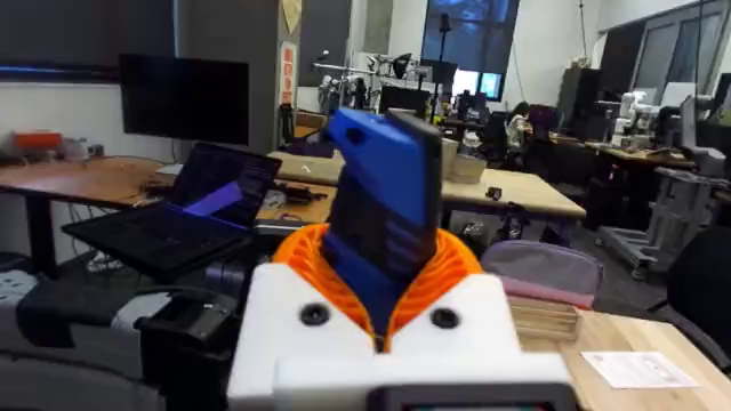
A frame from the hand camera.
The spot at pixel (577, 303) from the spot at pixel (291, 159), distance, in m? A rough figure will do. approx. 1.78 m
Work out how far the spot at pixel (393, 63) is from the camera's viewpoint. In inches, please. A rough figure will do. approx. 217 in
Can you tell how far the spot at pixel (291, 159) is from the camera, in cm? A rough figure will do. approx. 232 cm
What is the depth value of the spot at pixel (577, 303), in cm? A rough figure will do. approx. 80 cm
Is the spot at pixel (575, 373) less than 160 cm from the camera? yes
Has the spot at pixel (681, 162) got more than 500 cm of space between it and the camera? no
